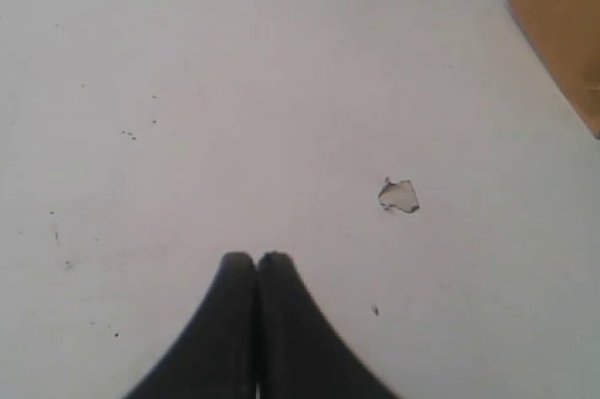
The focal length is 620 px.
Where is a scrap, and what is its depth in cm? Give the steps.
Pixel: (397, 194)
Edges: (379, 193), (416, 197)
Span in the image = sqrt((416 - 379)^2 + (197 - 193)^2) = 37 px
Real span: about 1.9 cm
Distance = focal length * real span / span in the image = 620 * 1.9 / 37 = 31.8 cm
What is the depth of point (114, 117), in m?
0.328
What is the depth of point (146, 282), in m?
0.261
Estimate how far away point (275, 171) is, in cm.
31.5
